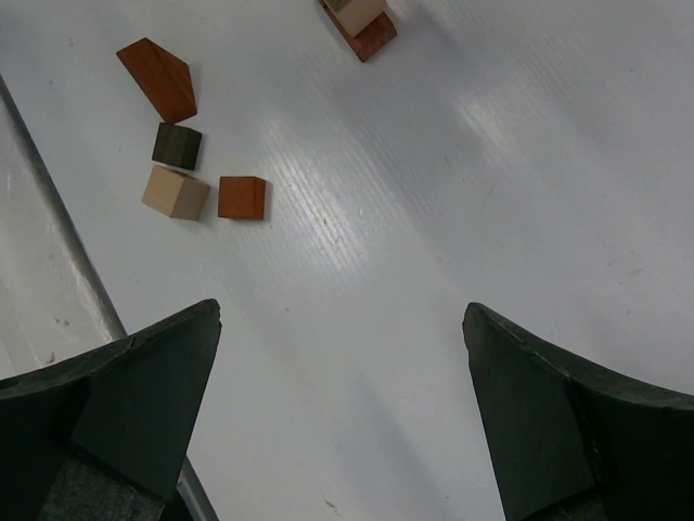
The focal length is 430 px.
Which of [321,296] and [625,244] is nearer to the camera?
[625,244]

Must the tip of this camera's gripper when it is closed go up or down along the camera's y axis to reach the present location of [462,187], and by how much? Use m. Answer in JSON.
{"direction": "up", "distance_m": 0.063}

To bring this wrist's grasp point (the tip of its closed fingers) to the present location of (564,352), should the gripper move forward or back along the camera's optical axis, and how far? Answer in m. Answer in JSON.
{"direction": "back", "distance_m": 0.051}

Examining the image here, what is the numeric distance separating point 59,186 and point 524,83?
0.39m

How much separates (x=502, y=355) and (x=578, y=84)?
20.8 centimetres

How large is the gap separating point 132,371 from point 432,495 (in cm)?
23.9

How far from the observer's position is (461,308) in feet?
0.87

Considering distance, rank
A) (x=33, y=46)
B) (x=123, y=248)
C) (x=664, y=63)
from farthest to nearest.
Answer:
(x=33, y=46) → (x=123, y=248) → (x=664, y=63)

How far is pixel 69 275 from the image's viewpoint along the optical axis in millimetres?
363

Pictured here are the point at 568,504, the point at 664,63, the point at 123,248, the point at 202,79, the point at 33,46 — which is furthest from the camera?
the point at 33,46

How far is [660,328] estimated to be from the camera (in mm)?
232

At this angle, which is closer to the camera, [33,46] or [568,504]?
[568,504]

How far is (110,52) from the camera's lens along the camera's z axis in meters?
0.36

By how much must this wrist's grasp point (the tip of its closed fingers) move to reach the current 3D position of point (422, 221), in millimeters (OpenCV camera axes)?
(48, -42, 124)

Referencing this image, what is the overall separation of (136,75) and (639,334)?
1.219 ft

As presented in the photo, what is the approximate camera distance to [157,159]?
322mm

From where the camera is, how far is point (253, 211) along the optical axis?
298 mm

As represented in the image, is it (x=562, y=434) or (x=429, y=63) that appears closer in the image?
(x=562, y=434)

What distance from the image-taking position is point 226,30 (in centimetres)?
32.1

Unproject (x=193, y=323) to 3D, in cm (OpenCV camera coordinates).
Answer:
(-4.8, 2.0, 12.7)

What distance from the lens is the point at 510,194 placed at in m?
0.26

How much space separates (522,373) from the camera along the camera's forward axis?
0.10m

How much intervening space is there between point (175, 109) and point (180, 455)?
28.3 centimetres

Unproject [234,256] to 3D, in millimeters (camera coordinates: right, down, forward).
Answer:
(-90, -1, 316)

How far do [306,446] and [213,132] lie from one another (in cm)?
24.0

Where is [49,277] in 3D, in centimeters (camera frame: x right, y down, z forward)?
(-26.9, 1.7, 37.0)

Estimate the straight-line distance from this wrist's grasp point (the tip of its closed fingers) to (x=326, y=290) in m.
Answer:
0.14
